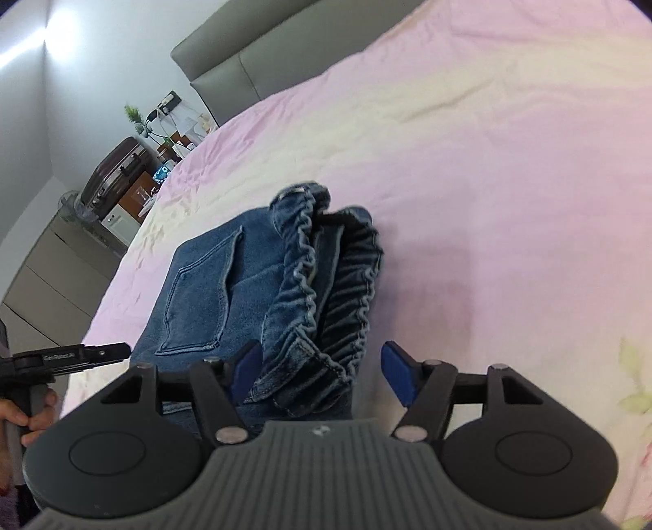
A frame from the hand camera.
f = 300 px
Q: what depth is pixel x=338, y=25 at
Use a full sentence.
A: From where the picture was taken, pixel x=338, y=25 is about 0.713 metres away.
Q: Need depth of pixel x=524, y=165 from the camera. Use a full sentence.
A: The camera is separated from pixel x=524, y=165 by 0.204 metres.
Q: How much farther away does pixel x=148, y=91 sit than pixel x=203, y=29? Use a full sentence.
A: Depth-wise, pixel x=148, y=91 exceeds pixel x=203, y=29 by 0.384 metres.
Q: Can you tell if pixel x=480, y=129 is closer to the camera than pixel x=534, y=301?
A: No
Q: At what distance from the camera does pixel x=238, y=310 appear? Use a full sentence.
A: Pixel x=238, y=310 appears at a camera distance of 0.205 metres.
